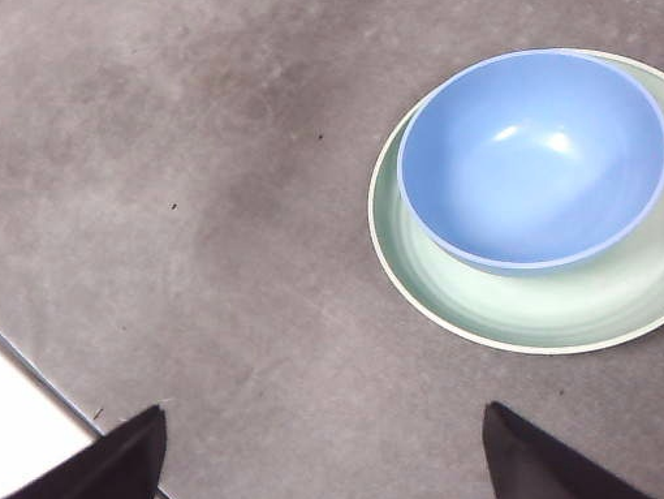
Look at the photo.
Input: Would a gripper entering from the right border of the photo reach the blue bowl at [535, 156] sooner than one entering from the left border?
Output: Yes.
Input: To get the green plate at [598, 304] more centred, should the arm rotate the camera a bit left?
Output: No.
